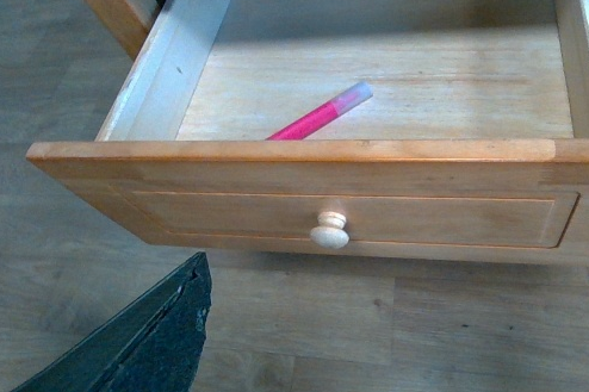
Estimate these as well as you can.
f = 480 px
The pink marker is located 0.300 m from the end effector's fingertips.
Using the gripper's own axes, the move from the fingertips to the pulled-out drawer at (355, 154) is 0.008 m to the left, 0.051 m down and 0.138 m forward.
